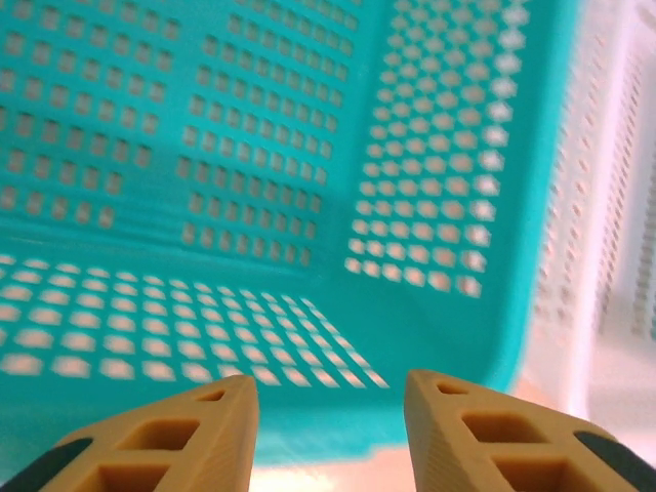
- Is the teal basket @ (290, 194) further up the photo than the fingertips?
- Yes.
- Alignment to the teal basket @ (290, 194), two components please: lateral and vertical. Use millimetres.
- Shift 20 mm left and 1 mm up.
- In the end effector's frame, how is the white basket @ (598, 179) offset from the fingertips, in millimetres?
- Move 231 mm right, 27 mm down and 259 mm forward.
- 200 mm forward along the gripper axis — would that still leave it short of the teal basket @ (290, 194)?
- no
